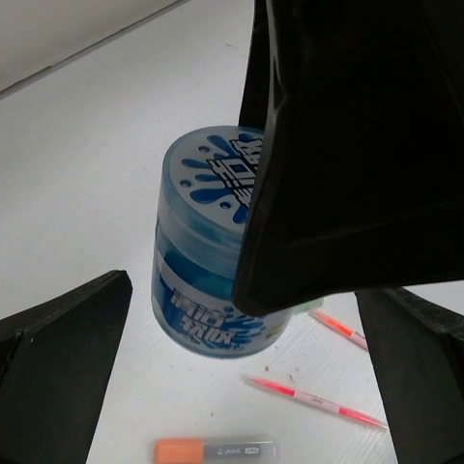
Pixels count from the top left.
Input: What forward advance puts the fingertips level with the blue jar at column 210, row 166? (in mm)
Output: 14 millimetres.
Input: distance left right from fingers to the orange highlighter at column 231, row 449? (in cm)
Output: Left by 1.8 centimetres.
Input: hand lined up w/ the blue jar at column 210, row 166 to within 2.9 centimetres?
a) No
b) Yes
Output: a)
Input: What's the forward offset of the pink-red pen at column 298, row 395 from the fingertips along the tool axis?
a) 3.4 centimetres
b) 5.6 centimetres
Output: a)
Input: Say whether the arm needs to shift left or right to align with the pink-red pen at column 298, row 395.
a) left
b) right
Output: b)
